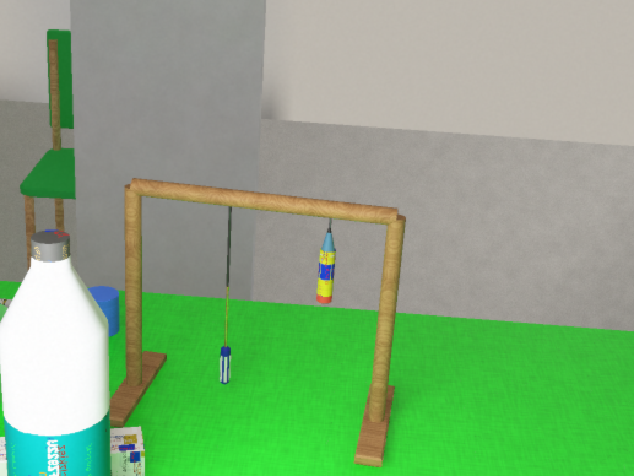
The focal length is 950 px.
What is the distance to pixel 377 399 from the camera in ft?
3.509

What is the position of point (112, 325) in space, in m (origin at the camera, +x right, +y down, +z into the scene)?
(-0.271, 0.116, 1.248)

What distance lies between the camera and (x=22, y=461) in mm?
780

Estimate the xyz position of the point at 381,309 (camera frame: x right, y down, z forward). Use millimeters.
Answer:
(70, 78, 1031)

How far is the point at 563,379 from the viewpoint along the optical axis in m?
1.228

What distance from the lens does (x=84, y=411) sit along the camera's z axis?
0.771 metres

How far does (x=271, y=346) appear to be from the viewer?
1.257 m

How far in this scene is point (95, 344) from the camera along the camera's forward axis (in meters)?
0.760

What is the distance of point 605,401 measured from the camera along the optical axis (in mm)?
1183

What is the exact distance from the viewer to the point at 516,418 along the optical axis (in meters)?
1.131

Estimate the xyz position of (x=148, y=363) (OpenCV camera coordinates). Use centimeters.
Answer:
(-20.8, 15.6, 116.9)

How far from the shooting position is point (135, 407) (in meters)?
1.091
